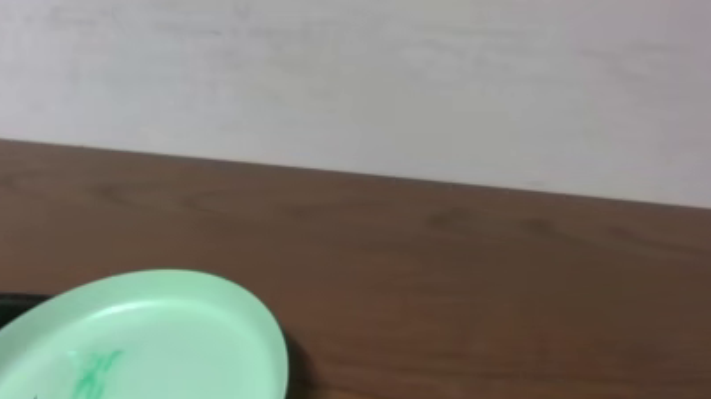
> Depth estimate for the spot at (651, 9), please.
Approx. 51.1 cm.
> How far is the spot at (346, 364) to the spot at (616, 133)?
Approx. 36.7 cm.
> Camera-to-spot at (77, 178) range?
Approx. 57.8 cm.
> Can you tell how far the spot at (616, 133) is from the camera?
Approx. 56.1 cm.
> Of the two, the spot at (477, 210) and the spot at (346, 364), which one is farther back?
The spot at (477, 210).
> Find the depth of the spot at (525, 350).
Approx. 37.3 cm.
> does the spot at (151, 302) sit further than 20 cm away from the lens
Yes.
